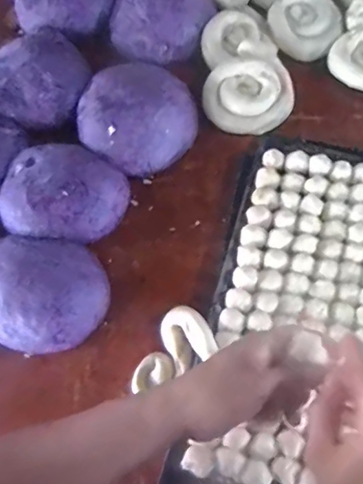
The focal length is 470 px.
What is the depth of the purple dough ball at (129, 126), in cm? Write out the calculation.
Endpoints: (75, 119), (198, 119)
Actual span: about 16.5 cm
Span in pixels = 198 - 75 = 123 px
Depth = focal length * actual span / span in pixels = 470 * 16.5 / 123 = 63.0 cm
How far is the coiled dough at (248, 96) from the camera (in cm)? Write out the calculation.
Endpoints: (202, 98), (294, 98)
Actual span: about 12.9 cm
Span in pixels = 294 - 202 = 92 px
Depth = focal length * actual span / span in pixels = 470 * 12.9 / 92 = 65.9 cm
